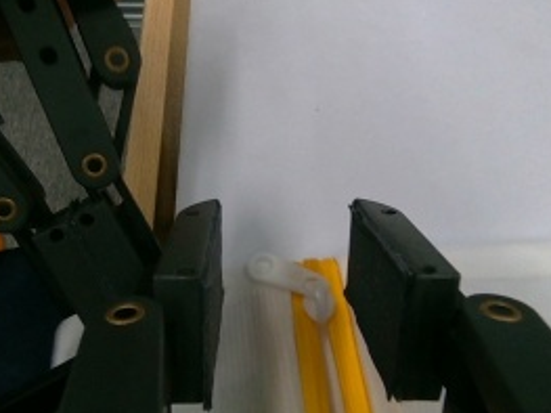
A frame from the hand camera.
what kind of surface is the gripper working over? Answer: A plain white surface with a wooden edge along the left side.
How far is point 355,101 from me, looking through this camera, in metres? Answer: Approximately 0.163 m.
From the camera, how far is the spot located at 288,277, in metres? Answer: Approximately 0.125 m.
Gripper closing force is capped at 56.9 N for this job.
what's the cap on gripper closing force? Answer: 56.9 N
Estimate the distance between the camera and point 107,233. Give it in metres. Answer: Approximately 0.099 m.
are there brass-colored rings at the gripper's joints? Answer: Yes, several
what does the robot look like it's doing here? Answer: The open gripper seems to be lining up to grasp a small translucent white piece or the yellow strips by it.
